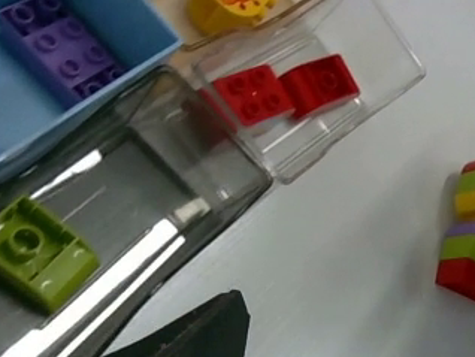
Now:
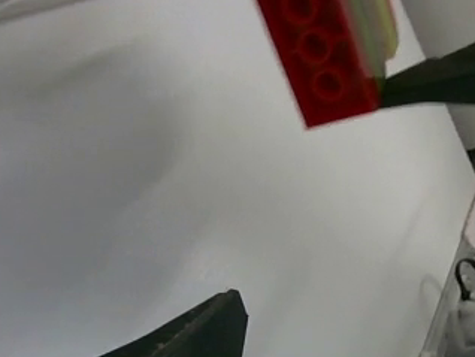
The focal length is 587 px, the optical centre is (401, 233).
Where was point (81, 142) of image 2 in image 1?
[308, 285]
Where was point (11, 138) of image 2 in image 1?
[262, 296]
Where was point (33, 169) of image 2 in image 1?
[278, 316]
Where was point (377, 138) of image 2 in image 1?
out of view
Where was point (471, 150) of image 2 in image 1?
out of view
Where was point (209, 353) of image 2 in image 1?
on the gripper
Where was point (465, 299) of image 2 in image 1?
out of view
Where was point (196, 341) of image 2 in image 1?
on the gripper
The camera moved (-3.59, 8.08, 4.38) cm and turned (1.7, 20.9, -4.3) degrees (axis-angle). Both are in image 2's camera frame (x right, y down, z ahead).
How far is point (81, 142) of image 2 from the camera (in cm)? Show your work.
Match in image 1: (308, 285)
Lens distortion: small
Corrected for the turn = (308, 285) rotated by (-1.7, -20.9, 4.3) degrees = (58, 294)
Parallax in y = 294 - 142 = 152 px
Pixels from centre = 294 - 233 = 61 px
Depth = (focal length · move down - pixels from centre · move ahead) / parallax = (587 · 8.08 - 61 · 4.38) / 152 = (4742.96 - 267.18) / 152 = 4475.78 / 152 = 29.4 cm
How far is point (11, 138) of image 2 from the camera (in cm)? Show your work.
Match in image 1: (262, 296)
Lens distortion: too large to triangulate
Depth by eye ≈ 26.1 cm
